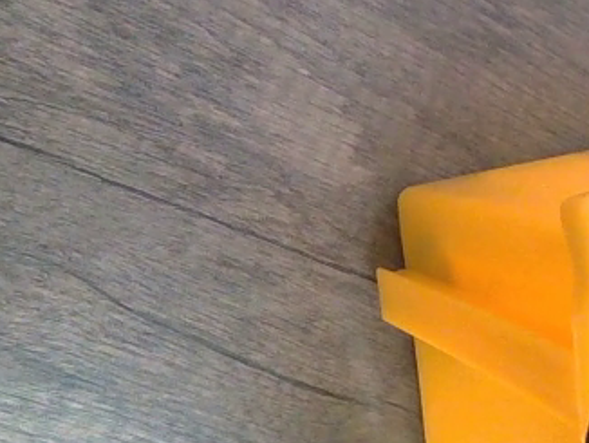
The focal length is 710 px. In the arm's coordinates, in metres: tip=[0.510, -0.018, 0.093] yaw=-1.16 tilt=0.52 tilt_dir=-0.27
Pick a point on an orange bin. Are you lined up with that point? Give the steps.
Orange bin: at (515, 292)
Going straight down, the gripper lands at: (150, 293)
Error right in the picture ≈ 0.065 m
Error up in the picture ≈ 0.006 m
Picture right, in the arm's axes = (cos(yaw), sin(yaw)) = (cos(-1.16), sin(-1.16)) = (0.399, -0.917)
Picture up, in the arm's axes = (-sin(yaw), cos(yaw)) = (0.917, 0.399)
Move = error right × picture right + error up × picture up = 0.065 × (0.399, -0.917) + 0.006 × (0.917, 0.399) = (0.031, -0.057) m
New position = tip + move = (0.510, -0.018) + (0.031, -0.057) = (0.541, -0.075) m
Distance to move = √(0.031² + (-0.057)²) = 0.065 m
Lined up (within 0.02 m)? 0.065 ≥ 0.02, so no
